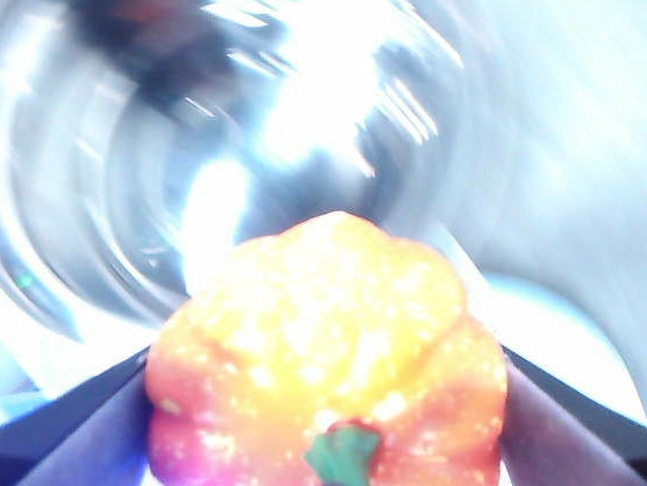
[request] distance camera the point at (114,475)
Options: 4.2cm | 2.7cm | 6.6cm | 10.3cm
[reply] 10.3cm
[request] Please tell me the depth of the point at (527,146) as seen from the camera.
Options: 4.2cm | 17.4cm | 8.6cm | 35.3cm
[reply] 35.3cm
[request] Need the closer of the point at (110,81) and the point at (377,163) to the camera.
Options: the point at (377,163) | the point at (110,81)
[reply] the point at (110,81)
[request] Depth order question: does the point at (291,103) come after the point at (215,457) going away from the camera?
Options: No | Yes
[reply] Yes
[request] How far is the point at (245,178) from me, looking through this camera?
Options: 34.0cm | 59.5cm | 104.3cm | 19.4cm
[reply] 34.0cm
